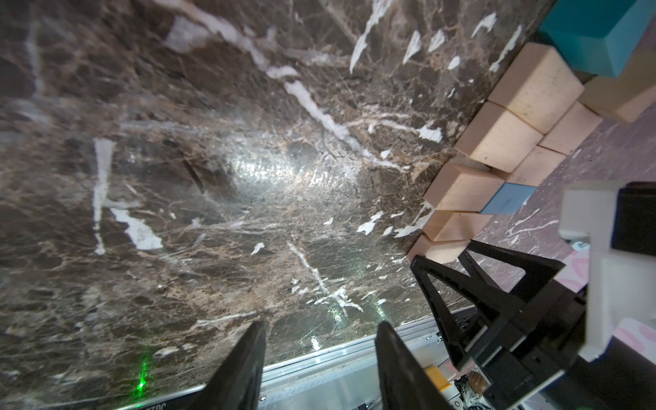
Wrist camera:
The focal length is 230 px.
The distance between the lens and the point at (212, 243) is 0.125 meters.
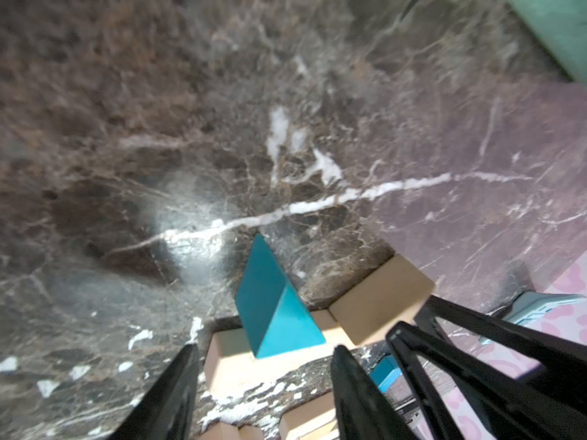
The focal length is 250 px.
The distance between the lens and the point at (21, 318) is 0.073 meters.
